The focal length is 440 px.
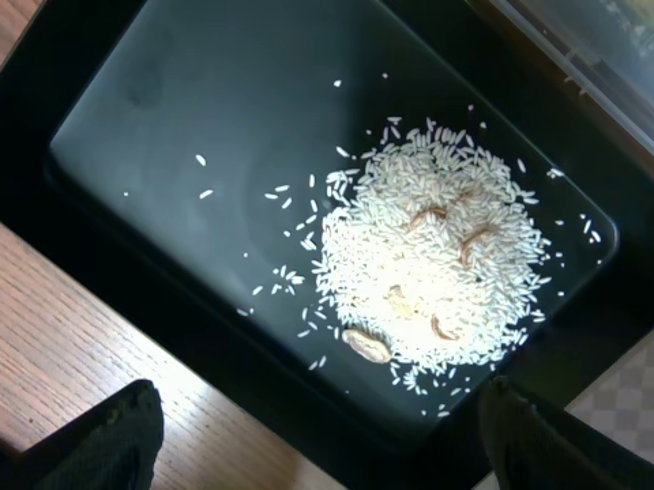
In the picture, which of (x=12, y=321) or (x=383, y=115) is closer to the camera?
(x=383, y=115)

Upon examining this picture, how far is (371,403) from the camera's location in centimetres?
24.0

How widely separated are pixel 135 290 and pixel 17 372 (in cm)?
10.5

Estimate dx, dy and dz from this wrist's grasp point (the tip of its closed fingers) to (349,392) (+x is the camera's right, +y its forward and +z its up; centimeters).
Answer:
(1.5, 14.4, -4.6)

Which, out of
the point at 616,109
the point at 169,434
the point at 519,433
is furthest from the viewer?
the point at 169,434

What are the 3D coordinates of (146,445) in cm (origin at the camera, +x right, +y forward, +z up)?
(-3.6, 8.8, -4.0)

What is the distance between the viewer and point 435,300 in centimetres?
21.8

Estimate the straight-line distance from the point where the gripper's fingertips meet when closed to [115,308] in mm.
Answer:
126

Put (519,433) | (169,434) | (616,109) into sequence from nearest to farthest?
(519,433), (616,109), (169,434)

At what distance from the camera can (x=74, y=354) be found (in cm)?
24.0

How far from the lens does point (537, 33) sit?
0.640 ft

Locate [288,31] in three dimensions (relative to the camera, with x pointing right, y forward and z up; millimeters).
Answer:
(-18, 200, 97)

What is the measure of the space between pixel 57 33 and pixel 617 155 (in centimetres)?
23.7

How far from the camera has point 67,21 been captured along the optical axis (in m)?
0.175

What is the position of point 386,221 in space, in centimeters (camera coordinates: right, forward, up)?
(2.8, 21.5, 1.1)

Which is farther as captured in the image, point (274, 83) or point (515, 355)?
point (515, 355)

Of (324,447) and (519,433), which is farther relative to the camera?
(324,447)

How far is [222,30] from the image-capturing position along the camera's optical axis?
201 mm

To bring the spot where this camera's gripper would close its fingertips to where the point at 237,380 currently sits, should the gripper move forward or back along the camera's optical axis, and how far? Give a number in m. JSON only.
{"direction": "forward", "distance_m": 0.111}

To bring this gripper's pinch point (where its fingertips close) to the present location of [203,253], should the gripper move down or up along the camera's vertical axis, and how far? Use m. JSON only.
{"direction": "up", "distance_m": 0.029}

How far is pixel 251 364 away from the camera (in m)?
0.225

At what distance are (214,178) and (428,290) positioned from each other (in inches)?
4.64

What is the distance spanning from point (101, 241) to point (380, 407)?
169 millimetres

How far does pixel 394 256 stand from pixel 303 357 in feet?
0.238

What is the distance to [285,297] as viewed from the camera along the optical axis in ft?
0.745

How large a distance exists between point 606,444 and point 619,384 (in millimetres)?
210

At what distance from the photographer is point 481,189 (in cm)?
21.2
